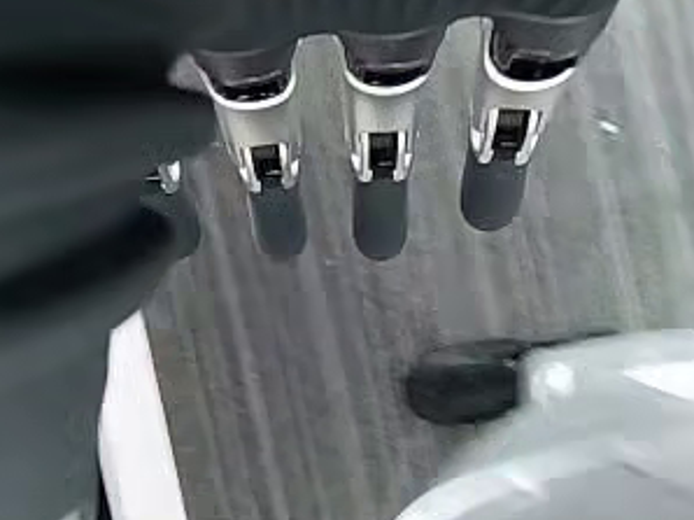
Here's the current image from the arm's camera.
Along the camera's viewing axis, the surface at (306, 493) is sixty-five centimetres out.
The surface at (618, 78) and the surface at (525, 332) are twenty-one centimetres apart.
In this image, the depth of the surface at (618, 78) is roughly fifty-nine centimetres.
